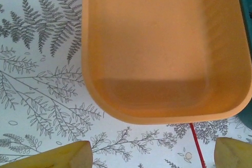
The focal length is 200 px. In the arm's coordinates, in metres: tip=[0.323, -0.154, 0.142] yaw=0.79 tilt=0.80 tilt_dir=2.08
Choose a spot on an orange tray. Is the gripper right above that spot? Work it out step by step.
Orange tray: at (163, 45)
Going straight down, the gripper lands at: (120, 144)
Gap right in the picture ≈ 0.048 m
Gap up in the picture ≈ 0.115 m
Picture right, in the arm's axes = (cos(yaw), sin(yaw)) = (cos(0.79), sin(0.79)) = (0.704, 0.710)
Picture up, in the arm's axes = (-sin(yaw), cos(yaw)) = (-0.710, 0.704)
Move = gap right * picture right + gap up * picture up = 0.048 * (0.704, 0.710) + 0.115 * (-0.710, 0.704) = (-0.048, 0.115) m
New position = tip + move = (0.323, -0.154) + (-0.048, 0.115) = (0.275, -0.039) m
Distance to move = sqrt((-0.048)^2 + 0.115^2) = 0.125 m
Lined up (within 0.02 m)? 0.125 >= 0.02, so no
